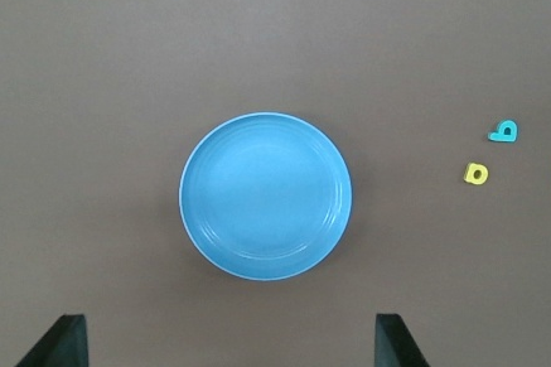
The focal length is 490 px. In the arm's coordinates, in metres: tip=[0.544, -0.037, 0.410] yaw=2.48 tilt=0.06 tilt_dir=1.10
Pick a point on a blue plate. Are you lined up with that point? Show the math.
Blue plate: pixel (266, 191)
Where the gripper would land: (250, 142)
Gap right in the picture ≈ 0.017 m
Gap up in the picture ≈ -0.059 m
Picture right, in the arm's axes = (cos(yaw), sin(yaw)) = (cos(2.48), sin(2.48)) = (-0.789, 0.614)
Picture up, in the arm's axes = (-sin(yaw), cos(yaw)) = (-0.614, -0.789)
Move = gap right × picture right + gap up × picture up = 0.017 × (-0.789, 0.614) + (-0.059) × (-0.614, -0.789) = (0.023, 0.057) m
Target = tip + move = (0.544, -0.037) + (0.023, 0.057) = (0.567, 0.020) m
Distance to move = √(0.023² + 0.057²) = 0.061 m
Lined up (within 0.02 m)? 0.061 ≥ 0.02, so no
